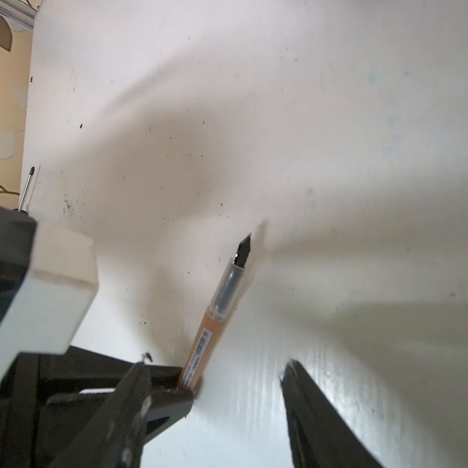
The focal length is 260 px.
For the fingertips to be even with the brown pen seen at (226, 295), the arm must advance 4.6 cm.
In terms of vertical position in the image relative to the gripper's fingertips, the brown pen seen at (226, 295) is further up.
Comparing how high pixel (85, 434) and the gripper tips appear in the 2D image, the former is lower.
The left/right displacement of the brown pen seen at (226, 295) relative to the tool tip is 0.7 cm to the right.
